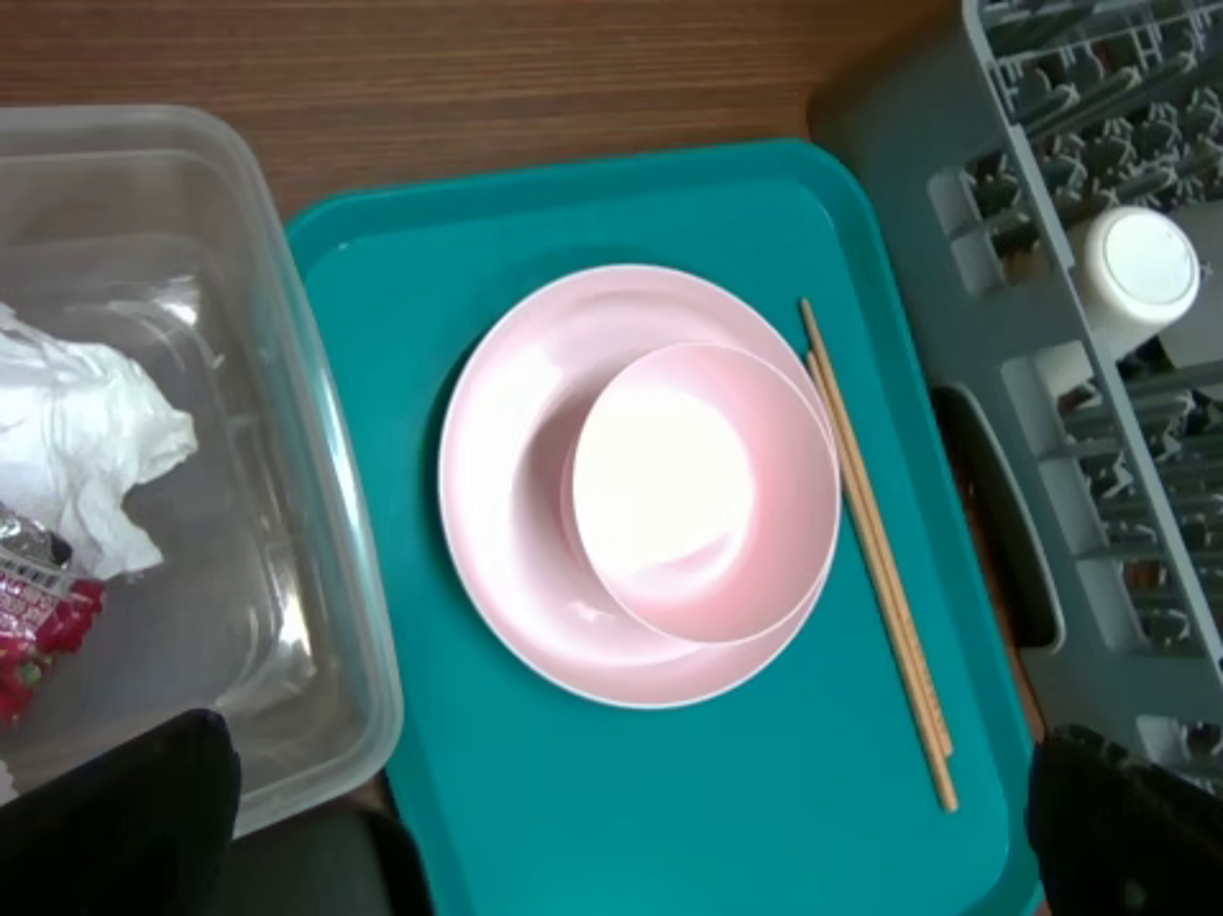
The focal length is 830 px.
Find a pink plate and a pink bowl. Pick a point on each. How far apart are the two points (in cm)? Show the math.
Pink plate: at (620, 310), depth ≈ 36.2 cm
Pink bowl: at (704, 472), depth ≈ 37.5 cm
Gap in the image plane ≈ 8.0 cm
Depth gap = 37.5 − 36.2 = 1.3 cm
Straight-line distance = √(gap in the image plane² + depth gap²) = √(8.0² + 1.3²) = 8.1 cm
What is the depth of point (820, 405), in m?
0.38
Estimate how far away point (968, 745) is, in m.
0.43
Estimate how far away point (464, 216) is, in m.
0.35
